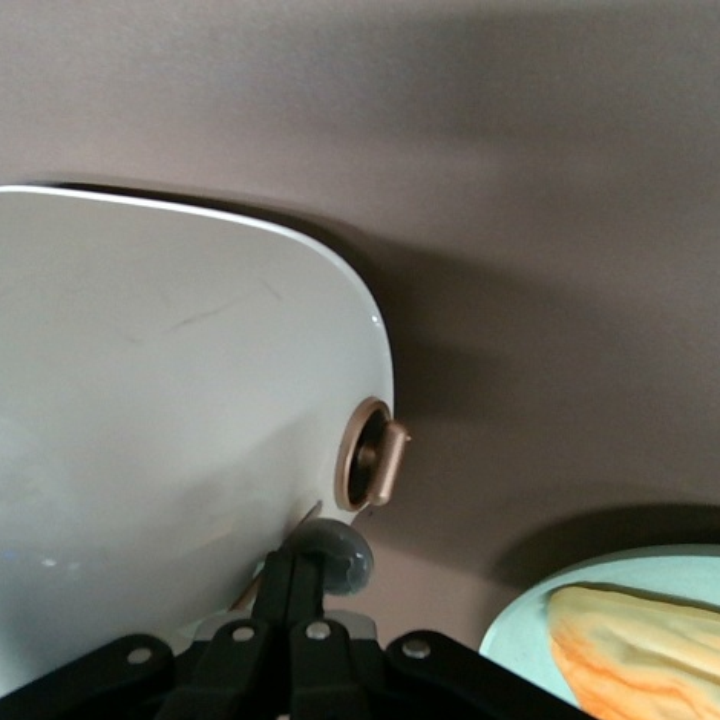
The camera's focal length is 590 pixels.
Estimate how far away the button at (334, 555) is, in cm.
16.6
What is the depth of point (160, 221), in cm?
20.4
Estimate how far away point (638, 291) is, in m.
0.181
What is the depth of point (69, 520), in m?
0.114
